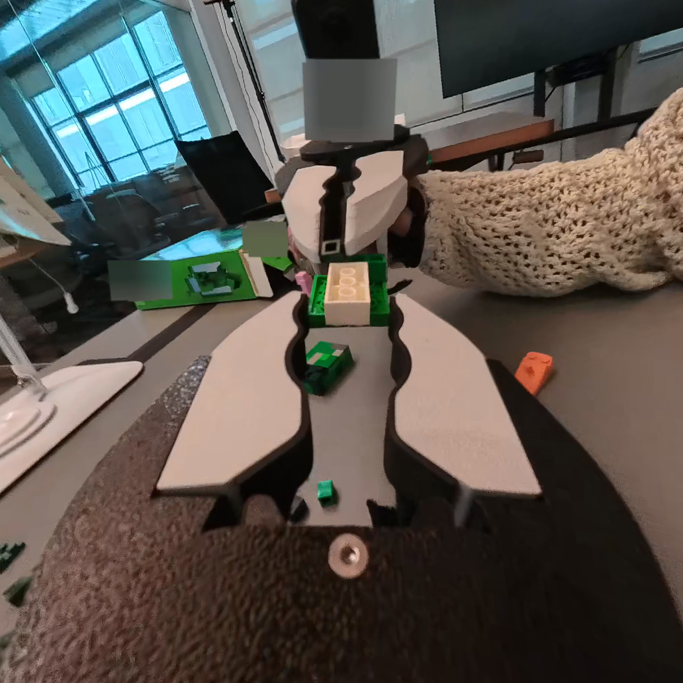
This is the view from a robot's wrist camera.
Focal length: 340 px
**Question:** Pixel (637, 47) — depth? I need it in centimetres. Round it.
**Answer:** 243cm

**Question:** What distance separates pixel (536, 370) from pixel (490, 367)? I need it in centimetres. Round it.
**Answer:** 15cm

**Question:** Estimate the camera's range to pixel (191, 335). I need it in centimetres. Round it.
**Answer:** 44cm

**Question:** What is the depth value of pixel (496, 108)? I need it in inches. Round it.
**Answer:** 127in

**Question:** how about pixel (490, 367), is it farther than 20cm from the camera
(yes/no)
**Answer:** no

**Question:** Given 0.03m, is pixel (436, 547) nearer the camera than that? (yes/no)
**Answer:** no

